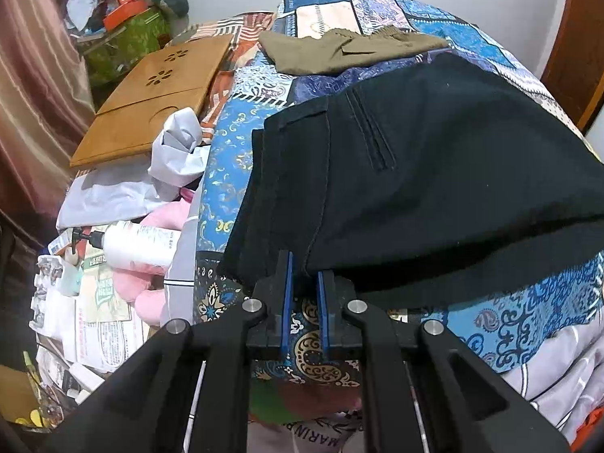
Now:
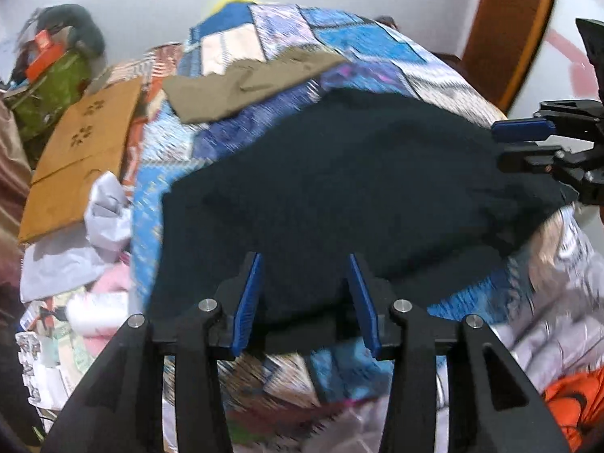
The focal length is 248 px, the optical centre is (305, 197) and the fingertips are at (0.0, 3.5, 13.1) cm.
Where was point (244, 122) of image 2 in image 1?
[347, 78]
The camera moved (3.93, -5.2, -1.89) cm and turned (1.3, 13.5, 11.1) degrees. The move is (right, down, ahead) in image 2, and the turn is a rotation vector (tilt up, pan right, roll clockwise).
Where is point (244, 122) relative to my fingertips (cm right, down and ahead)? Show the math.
In image 1: (347, 78)
Lens distortion: too large to triangulate
Depth by eye ≈ 34.1 cm
Right of the camera ≈ -8.8 cm
Down from the camera ≈ -10.8 cm
Offset = (right, down, depth) − fingertips = (-8.8, -10.8, 34.1) − (0.0, 3.5, 13.1) = (-8.8, -14.3, 21.0) cm
Between the fingers? no
